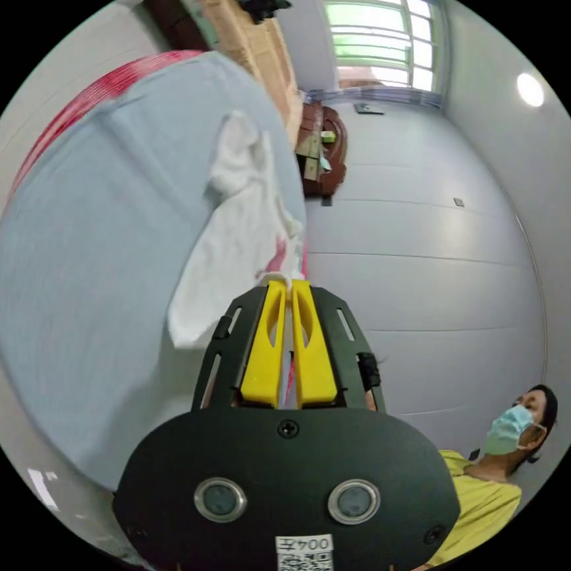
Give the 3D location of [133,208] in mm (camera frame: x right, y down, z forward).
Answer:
(-225, -113, 204)

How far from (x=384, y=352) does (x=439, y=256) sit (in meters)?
0.987

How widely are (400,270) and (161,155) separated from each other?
1.639 metres

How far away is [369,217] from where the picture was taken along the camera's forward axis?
1599 millimetres

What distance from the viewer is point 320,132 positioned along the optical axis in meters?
2.016

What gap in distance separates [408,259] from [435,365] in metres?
0.901

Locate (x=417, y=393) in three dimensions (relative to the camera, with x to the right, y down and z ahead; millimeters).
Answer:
(985, 813, 1033)

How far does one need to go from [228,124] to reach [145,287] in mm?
451

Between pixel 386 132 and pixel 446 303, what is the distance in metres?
2.654

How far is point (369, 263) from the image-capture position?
57.59 inches

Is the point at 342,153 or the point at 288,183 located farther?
the point at 342,153

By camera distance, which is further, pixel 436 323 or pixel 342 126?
pixel 342 126

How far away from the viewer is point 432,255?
1.313 m

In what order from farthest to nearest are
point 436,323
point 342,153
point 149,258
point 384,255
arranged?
1. point 342,153
2. point 384,255
3. point 436,323
4. point 149,258

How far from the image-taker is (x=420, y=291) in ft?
4.148

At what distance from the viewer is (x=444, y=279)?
122.1 centimetres

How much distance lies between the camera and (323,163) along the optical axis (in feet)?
5.846

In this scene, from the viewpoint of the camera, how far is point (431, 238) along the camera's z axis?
4.458 ft

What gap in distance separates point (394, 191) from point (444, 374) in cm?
180.7

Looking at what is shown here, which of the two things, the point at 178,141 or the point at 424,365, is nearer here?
the point at 178,141

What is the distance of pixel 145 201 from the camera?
22.2cm

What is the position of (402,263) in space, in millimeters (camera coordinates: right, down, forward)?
(994, -185, 1377)

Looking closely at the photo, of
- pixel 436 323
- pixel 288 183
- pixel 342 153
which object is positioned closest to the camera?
pixel 288 183
